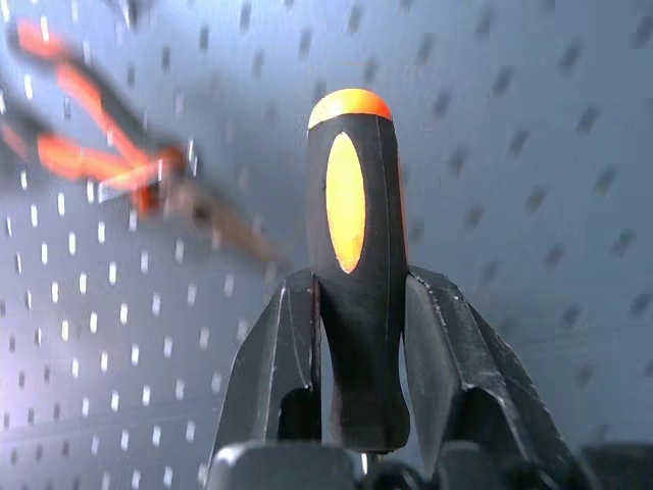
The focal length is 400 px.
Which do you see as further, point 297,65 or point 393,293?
point 297,65

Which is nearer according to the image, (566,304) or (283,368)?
(283,368)

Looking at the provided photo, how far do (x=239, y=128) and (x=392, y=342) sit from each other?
0.465ft

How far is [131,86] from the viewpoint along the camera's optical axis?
19.9cm

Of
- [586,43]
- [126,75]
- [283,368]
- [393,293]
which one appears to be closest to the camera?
[283,368]

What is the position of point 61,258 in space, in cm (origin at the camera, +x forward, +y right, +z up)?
(23.1, -15.3, -0.6)

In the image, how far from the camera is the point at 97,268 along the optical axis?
0.739 feet

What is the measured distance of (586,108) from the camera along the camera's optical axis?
6.40 inches

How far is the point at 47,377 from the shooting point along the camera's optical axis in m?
0.26

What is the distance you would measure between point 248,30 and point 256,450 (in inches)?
7.44

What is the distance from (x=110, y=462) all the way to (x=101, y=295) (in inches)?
4.38

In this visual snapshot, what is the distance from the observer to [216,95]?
194mm

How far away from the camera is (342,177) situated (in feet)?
0.30

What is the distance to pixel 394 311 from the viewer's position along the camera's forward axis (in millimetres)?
91

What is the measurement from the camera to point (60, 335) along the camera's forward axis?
0.24 meters

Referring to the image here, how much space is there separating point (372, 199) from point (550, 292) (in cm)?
13.0

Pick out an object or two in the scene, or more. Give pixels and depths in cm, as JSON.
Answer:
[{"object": "screwdriver", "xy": [352, 256], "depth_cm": 9.0}]

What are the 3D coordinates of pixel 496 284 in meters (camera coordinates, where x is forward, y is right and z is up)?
(0.182, 0.078, -0.017)
